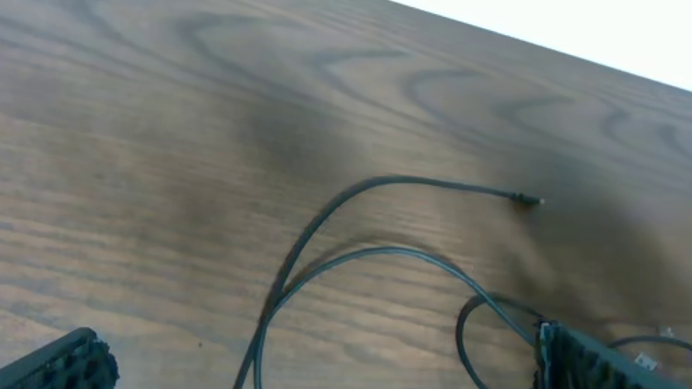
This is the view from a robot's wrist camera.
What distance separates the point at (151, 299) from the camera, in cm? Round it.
~29 cm
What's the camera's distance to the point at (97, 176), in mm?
~308 mm
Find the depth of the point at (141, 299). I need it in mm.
~290 mm
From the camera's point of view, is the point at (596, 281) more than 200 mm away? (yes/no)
yes
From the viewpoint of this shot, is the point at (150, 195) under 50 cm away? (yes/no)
yes
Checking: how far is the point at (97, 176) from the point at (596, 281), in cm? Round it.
~43 cm
